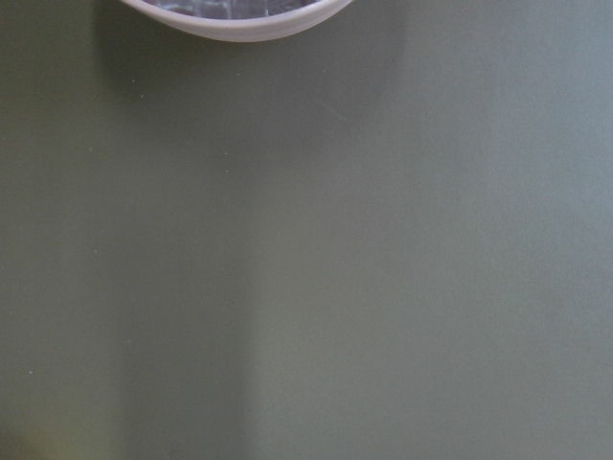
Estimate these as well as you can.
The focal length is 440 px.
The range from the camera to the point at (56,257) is thirty centimetres.
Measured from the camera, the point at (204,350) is thirty centimetres away.
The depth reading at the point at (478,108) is twenty-nine centimetres.
